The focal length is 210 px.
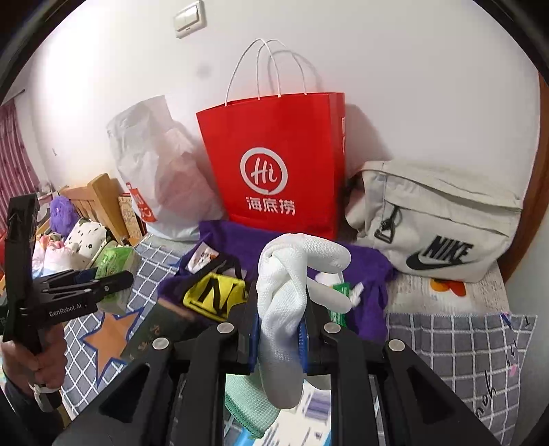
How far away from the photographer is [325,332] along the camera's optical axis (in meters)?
0.076

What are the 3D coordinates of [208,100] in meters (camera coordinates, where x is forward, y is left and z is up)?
(0.396, 0.162, 0.305)

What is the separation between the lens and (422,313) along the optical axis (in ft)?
0.850

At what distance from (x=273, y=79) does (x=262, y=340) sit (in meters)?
0.423

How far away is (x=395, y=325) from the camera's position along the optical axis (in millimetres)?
256

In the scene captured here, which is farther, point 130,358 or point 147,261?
point 147,261

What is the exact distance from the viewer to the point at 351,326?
260mm

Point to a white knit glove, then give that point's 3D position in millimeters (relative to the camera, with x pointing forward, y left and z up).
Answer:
[288, 292], at (90, -4, -26)

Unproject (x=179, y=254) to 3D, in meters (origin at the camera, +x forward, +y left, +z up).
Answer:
(0.436, 0.221, -0.047)

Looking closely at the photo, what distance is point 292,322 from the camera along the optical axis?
0.085 metres

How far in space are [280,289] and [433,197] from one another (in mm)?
288

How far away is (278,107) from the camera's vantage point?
25.7 centimetres

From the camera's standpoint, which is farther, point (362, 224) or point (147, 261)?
point (147, 261)

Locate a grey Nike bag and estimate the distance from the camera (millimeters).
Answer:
(439, 220), 250 millimeters

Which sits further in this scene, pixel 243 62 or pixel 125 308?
pixel 243 62

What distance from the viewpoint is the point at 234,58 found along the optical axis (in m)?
0.315

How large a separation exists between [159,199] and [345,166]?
356mm

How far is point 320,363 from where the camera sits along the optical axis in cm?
6.5

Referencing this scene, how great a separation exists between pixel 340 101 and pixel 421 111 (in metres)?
0.159

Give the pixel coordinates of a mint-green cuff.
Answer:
(247,405)
